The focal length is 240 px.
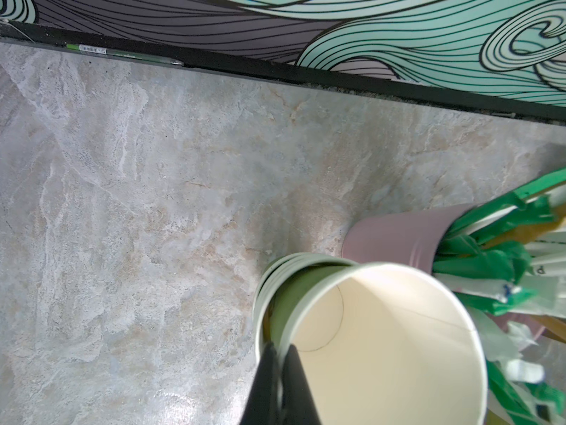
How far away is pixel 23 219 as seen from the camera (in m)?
0.270

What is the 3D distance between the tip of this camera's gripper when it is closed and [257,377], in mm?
20

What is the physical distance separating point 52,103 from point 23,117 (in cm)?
3.6

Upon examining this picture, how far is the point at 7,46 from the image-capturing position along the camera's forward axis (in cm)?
28.2

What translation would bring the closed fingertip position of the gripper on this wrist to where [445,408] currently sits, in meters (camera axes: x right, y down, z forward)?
(0.075, 0.028, 0.012)

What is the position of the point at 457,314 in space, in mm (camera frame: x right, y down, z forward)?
(72, 39, 99)

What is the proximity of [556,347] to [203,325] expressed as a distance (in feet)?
1.648

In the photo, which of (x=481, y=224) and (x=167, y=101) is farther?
(x=167, y=101)

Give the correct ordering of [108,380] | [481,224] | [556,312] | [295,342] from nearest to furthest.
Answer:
[556,312]
[481,224]
[295,342]
[108,380]

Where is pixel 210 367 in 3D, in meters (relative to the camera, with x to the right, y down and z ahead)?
(-0.089, 0.178, 0.286)

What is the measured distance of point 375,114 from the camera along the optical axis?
0.345m

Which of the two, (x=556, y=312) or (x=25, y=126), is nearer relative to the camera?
(x=556, y=312)

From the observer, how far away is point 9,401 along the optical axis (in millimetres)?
252

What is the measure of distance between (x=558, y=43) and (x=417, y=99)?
0.153 metres

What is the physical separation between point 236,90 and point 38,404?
42.1 cm

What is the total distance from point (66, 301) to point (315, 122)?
14.61 inches

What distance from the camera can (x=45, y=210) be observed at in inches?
10.79

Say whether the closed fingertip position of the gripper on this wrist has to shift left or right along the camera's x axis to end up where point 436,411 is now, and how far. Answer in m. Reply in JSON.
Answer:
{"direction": "right", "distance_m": 0.073}

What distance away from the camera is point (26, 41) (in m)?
0.295

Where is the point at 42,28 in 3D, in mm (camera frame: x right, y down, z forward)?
(-312, -223, 303)

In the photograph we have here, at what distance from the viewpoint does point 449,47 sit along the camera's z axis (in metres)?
0.320

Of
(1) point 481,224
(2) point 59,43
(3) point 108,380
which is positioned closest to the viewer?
(1) point 481,224

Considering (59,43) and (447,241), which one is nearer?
(447,241)

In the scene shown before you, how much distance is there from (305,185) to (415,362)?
228 mm

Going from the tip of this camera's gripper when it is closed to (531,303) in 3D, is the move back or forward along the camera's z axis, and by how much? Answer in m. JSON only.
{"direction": "forward", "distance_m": 0.017}

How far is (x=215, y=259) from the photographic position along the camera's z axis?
297mm

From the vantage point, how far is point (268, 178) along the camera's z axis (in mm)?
315
